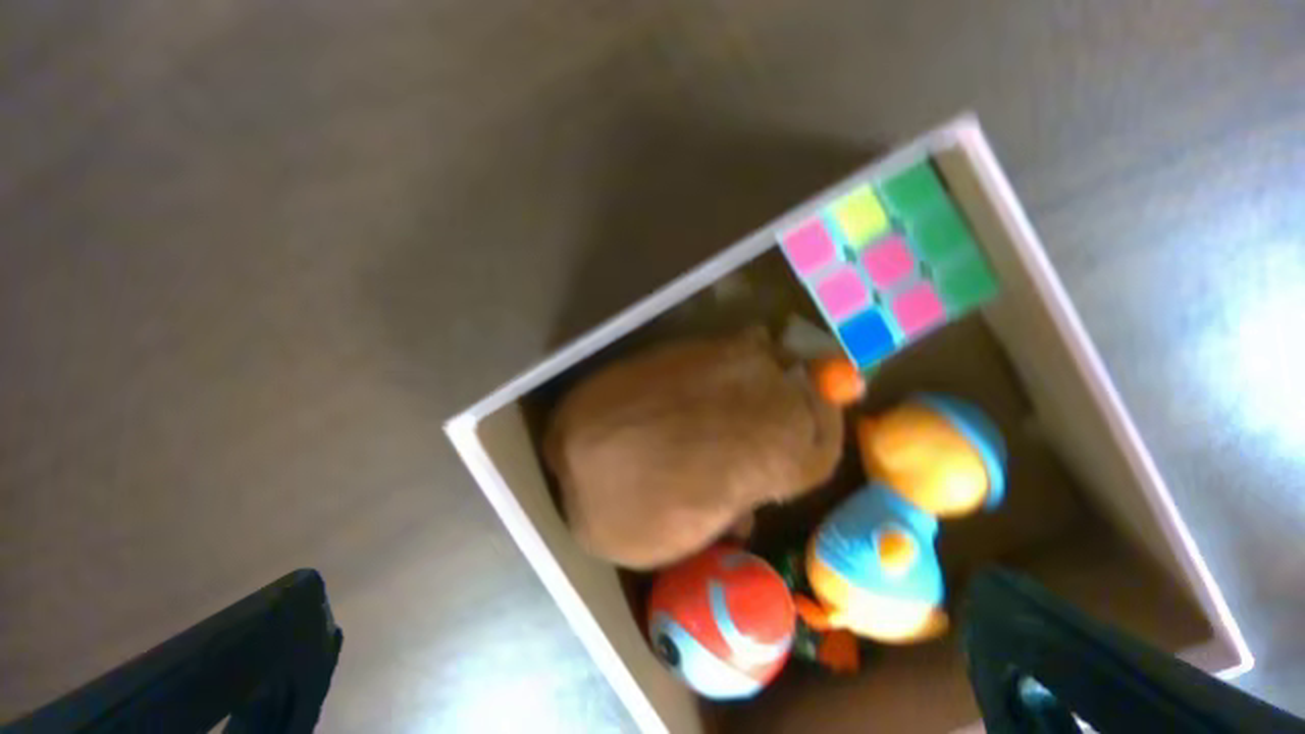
The brown plush toy has a width of 10.2cm.
The red ball has a width of 5.5cm.
Taking depth into account, the red ball near (722, 618) and the brown plush toy near (696, 435) are 7.1cm apart.
The camera is separated from the red ball by 24.5cm.
